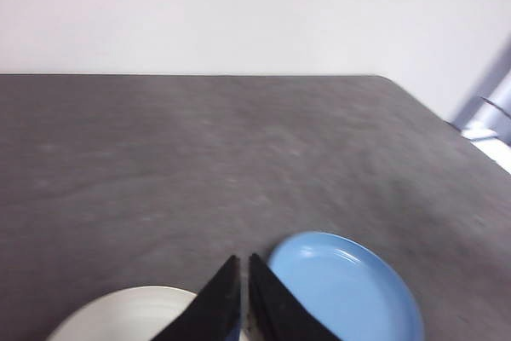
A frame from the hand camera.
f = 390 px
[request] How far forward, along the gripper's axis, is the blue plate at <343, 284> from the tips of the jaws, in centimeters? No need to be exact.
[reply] Approx. 33 cm.
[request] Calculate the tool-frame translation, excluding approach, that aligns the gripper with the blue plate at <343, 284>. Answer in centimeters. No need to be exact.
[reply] Shift 13 cm right and 25 cm down.
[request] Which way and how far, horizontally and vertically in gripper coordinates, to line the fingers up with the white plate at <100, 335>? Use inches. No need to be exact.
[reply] Shift 6 in left and 8 in down.
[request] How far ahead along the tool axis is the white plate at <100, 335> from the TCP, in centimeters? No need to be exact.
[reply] Something like 20 cm.
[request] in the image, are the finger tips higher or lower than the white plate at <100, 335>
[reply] In the image, the finger tips appear higher than the white plate at <100, 335>.
